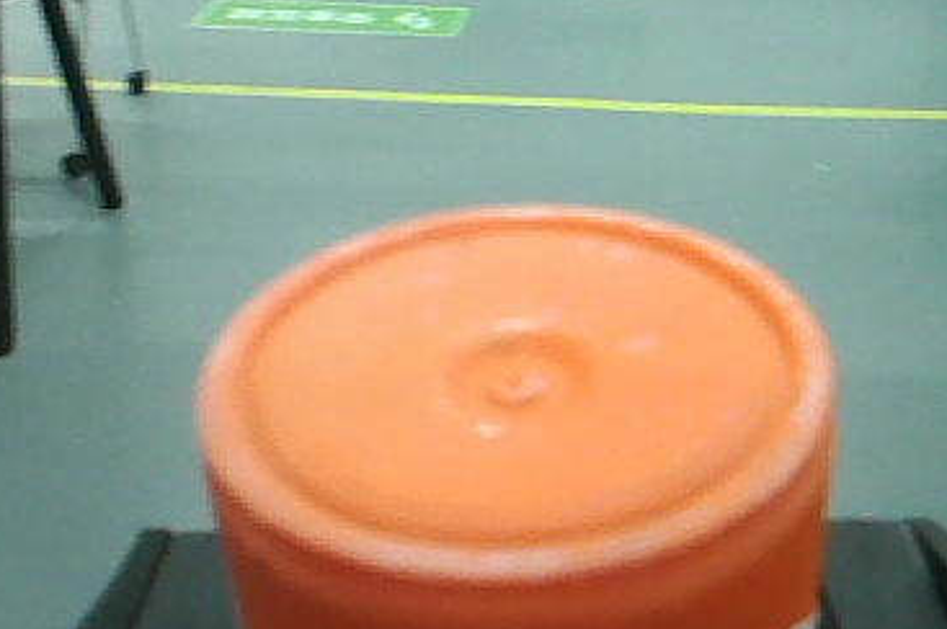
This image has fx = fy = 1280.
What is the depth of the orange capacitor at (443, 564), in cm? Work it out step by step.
Physical size ~ 3.7 cm
Edge pixels: (228, 564), (821, 564)
Size in the image = 821 - 228 = 593 px
Distance from the camera = focal length * physical size / size in the image = 1280 * 3.7 / 593 = 8.0 cm
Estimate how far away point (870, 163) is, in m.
2.816
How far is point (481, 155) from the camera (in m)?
2.835
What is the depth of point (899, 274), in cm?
237.0
